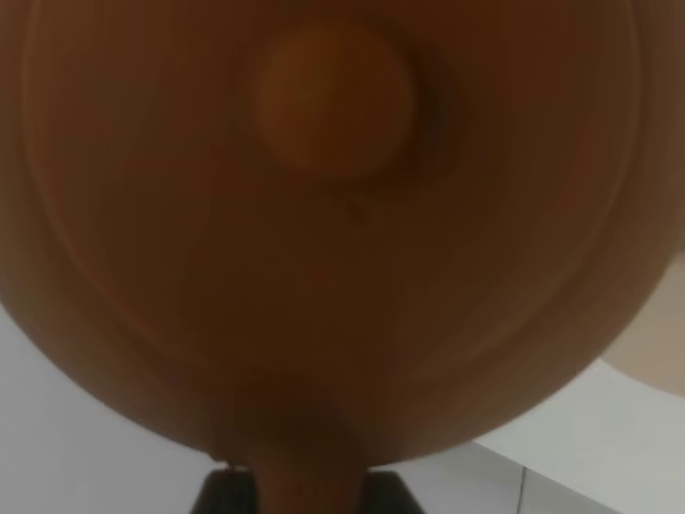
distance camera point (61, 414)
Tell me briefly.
Maybe 378 mm.
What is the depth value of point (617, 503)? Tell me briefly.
Estimated at 452 mm.
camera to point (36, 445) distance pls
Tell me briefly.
378 mm, roughly.
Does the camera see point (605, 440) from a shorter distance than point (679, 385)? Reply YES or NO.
NO
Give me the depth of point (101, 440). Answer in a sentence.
I'd estimate 388 mm.
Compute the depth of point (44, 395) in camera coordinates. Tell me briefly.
372 mm from the camera.
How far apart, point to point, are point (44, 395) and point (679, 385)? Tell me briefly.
Looks like 220 mm.
